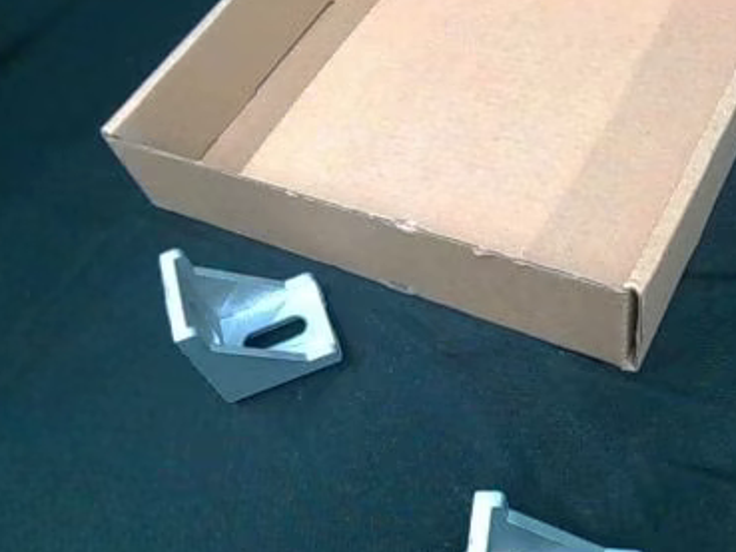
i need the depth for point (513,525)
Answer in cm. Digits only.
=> 16
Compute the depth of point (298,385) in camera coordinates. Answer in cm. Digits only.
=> 25
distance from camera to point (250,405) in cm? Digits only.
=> 25
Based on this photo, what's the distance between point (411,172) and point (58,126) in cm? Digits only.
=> 17
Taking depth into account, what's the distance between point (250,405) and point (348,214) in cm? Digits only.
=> 7
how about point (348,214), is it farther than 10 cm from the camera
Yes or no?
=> Yes.
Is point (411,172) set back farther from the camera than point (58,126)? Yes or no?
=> No.
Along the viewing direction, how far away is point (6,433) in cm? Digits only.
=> 27
